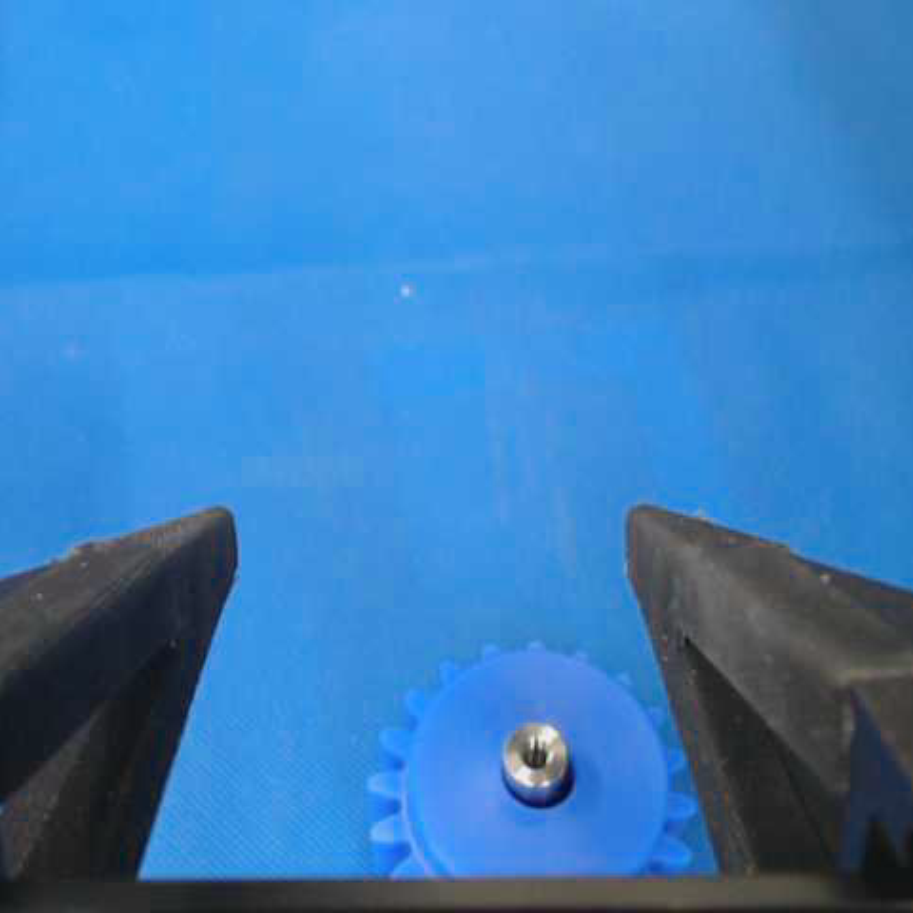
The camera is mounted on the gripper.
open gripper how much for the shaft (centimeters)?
1.2 centimetres

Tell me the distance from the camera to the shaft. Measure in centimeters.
22.2 centimetres

